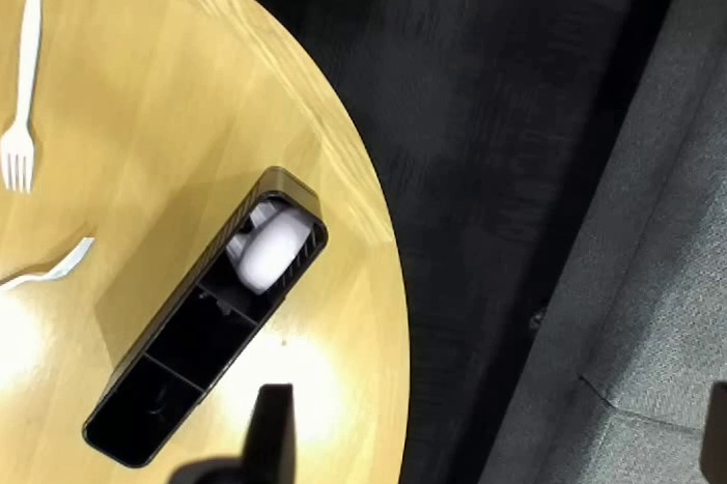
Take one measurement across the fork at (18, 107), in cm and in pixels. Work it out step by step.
Actual span ≈ 14.3 cm
Edge pixels: (14, 189), (24, 7)
Span in pixels = √((24 - 14)² + (189 - 7)²) = 182 px
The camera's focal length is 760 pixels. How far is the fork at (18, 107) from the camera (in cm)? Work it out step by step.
Depth = focal length · actual span / span in pixels = 760 · 14.3 / 182 = 59.7 cm
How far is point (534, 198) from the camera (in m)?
1.309
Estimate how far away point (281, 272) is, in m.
0.621
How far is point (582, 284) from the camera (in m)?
1.123
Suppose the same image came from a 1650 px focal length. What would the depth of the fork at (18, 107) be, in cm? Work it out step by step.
Depth = focal length · actual span / span in pixels = 1650 · 14.3 / 182 = 129.6 cm
